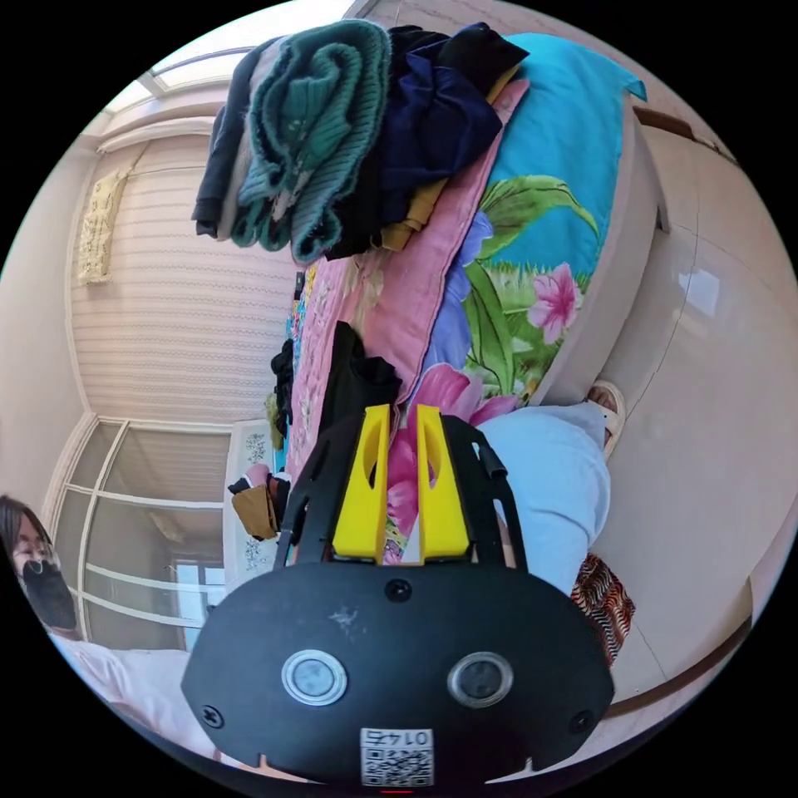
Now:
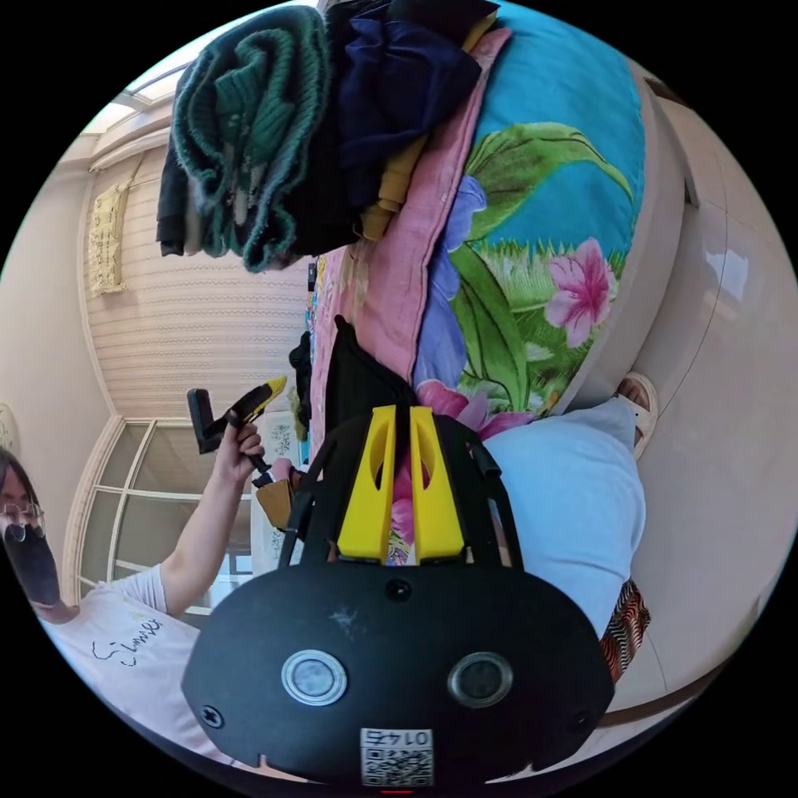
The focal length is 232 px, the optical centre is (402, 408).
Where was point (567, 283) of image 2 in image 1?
[545, 295]
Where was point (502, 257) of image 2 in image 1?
[500, 273]
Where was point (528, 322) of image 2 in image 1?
[514, 321]
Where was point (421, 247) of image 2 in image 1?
[441, 260]
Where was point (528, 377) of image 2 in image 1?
[513, 366]
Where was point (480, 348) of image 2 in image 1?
[480, 339]
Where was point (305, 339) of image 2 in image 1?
[288, 346]
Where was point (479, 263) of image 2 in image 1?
[484, 275]
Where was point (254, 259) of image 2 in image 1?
[304, 250]
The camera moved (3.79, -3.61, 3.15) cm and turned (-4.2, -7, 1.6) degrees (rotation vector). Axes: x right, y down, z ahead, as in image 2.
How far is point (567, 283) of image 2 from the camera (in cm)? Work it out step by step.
In image 1: (545, 295)
Lens distortion: too large to triangulate
Depth ≈ 10.6 cm
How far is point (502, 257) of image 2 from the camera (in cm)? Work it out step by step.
In image 1: (500, 273)
Lens distortion: too large to triangulate
Depth ≈ 10.7 cm
